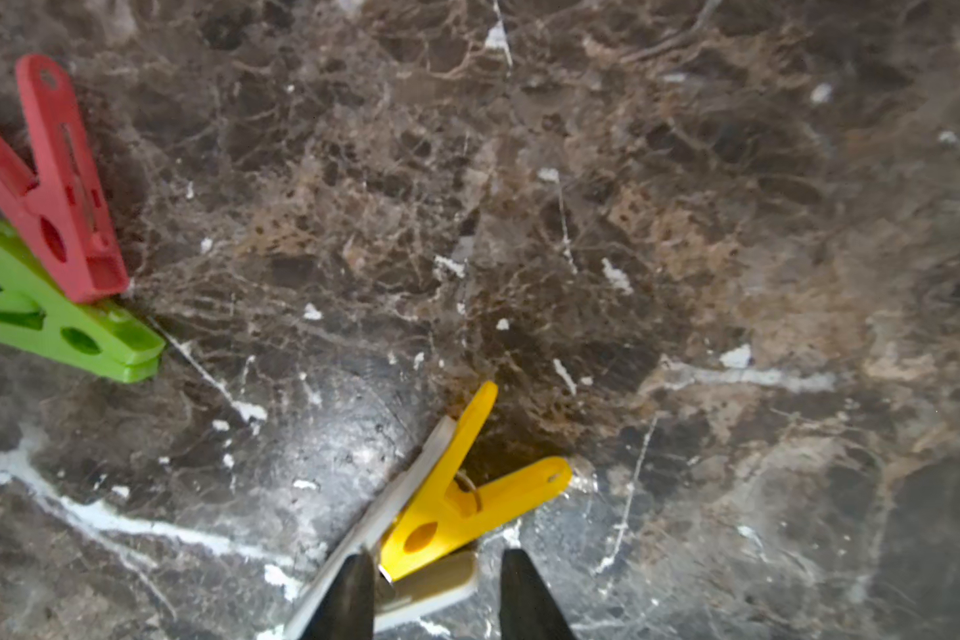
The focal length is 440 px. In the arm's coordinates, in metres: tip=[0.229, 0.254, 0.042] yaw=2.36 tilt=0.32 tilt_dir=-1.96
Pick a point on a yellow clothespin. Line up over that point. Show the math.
Yellow clothespin: at (448, 517)
Going straight down, the gripper lands at: (447, 520)
Offset right in the picture ≈ 0.000 m
Offset up in the picture ≈ 0.000 m
Picture right, in the arm's axes = (cos(yaw), sin(yaw)) = (cos(2.36), sin(2.36)) = (-0.710, 0.704)
Picture up, in the arm's axes = (-sin(yaw), cos(yaw)) = (-0.704, -0.710)
Move = offset right × picture right + offset up × picture up = 0.000 × (-0.710, 0.704) + 0.000 × (-0.704, -0.710) = (0.000, 0.000) m
New position = tip + move = (0.229, 0.254) + (0.000, 0.000) = (0.229, 0.254) m
Length of the move = √(0.000² + 0.000²) = 0.000 m
Lined up already (within 0.02 m)? 0.000 < 0.02, so yes
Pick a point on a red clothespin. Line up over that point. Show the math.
Red clothespin: at (54, 207)
Going straight down, the gripper lands at: (447, 520)
Offset right in the picture ≈ -0.099 m
Offset up in the picture ≈ 0.073 m
Picture right, in the arm's axes = (cos(yaw), sin(yaw)) = (cos(2.36), sin(2.36)) = (-0.710, 0.704)
Picture up, in the arm's axes = (-sin(yaw), cos(yaw)) = (-0.704, -0.710)
Move = offset right × picture right + offset up × picture up = -0.099 × (-0.710, 0.704) + 0.073 × (-0.704, -0.710) = (0.019, -0.122) m
New position = tip + move = (0.229, 0.254) + (0.019, -0.122) = (0.248, 0.132) m
Length of the move = √(0.019² + (-0.122)²) = 0.123 m
Lined up already (within 0.02 m)? 0.123 ≥ 0.02, so no
